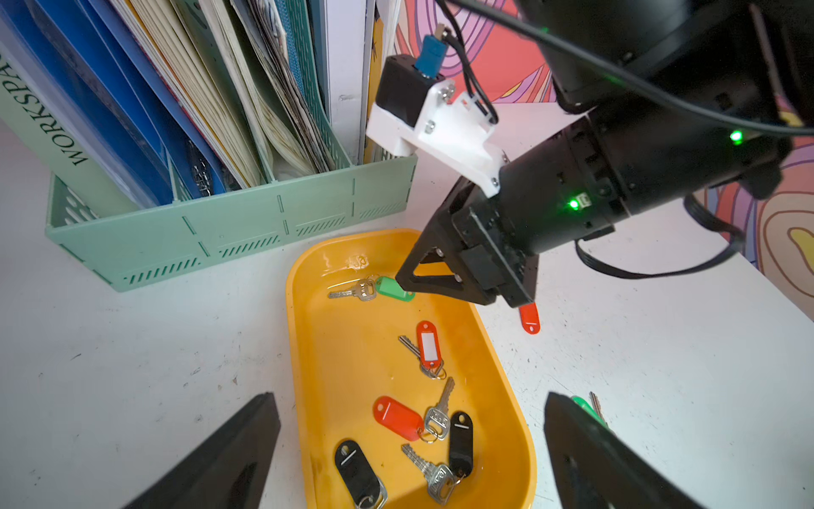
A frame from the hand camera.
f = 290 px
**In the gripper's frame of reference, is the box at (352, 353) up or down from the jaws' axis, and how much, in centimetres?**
down 13.0

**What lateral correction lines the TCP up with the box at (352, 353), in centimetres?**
left 5.7

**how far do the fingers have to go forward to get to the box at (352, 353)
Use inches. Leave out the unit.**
6.0

